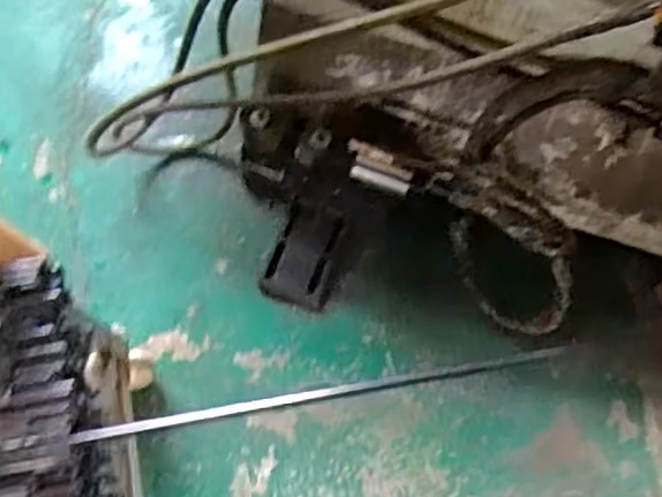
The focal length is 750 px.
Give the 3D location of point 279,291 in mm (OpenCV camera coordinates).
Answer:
(-102, 85, 1473)

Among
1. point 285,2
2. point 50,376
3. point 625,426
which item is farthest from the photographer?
point 625,426

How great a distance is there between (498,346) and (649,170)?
41.9 centimetres

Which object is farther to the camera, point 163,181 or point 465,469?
point 163,181

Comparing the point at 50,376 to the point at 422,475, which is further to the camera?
the point at 422,475

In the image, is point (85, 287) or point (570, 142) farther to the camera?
point (85, 287)

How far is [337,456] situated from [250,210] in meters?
0.507

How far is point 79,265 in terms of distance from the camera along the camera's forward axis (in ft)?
4.903

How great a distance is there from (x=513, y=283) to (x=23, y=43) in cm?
116.1

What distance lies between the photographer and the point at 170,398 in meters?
1.410

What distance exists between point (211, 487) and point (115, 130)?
2.245 feet

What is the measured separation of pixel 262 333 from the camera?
1463mm

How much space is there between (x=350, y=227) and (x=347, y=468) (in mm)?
457

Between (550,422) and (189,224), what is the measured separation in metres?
0.795

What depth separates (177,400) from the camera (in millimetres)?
1413

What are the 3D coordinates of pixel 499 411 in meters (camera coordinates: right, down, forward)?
(0.314, 0.303, 1.397)

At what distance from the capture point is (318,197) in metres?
1.458

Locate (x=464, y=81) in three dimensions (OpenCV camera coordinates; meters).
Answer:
(0.227, -0.286, 1.291)

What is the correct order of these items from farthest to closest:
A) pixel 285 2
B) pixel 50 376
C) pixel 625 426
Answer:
pixel 625 426 → pixel 285 2 → pixel 50 376

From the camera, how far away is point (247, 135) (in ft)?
4.740

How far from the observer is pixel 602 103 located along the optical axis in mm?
1234

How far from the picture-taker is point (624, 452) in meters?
1.391

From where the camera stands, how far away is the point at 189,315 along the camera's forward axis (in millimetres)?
1462
